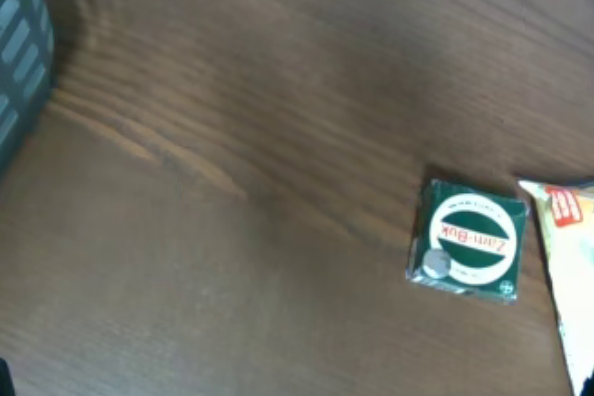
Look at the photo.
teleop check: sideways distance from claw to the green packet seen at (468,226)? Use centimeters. right: 10.6 cm
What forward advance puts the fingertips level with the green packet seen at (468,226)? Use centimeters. about 24.0 cm
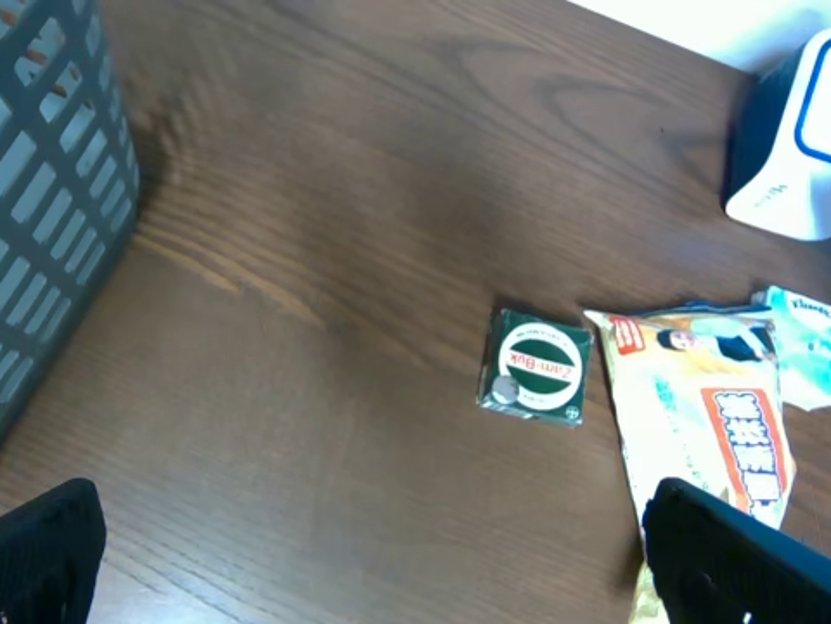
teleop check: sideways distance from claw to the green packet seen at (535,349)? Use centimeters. right: 10.6 cm
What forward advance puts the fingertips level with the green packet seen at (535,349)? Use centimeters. about 24.2 cm
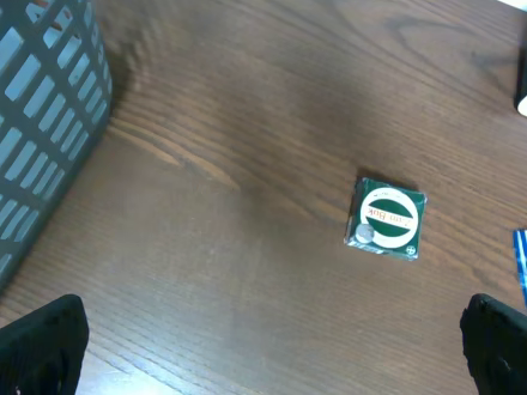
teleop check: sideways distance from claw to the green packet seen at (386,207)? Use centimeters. right: 10.6 cm
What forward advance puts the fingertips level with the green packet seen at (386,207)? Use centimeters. about 24.1 cm
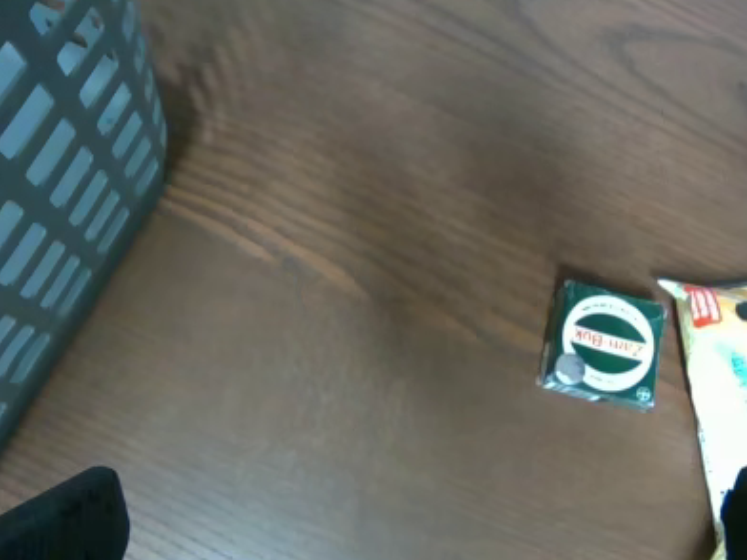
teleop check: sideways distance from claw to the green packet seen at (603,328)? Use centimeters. right: 10.6 cm
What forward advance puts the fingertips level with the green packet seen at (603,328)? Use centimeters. about 24.1 cm
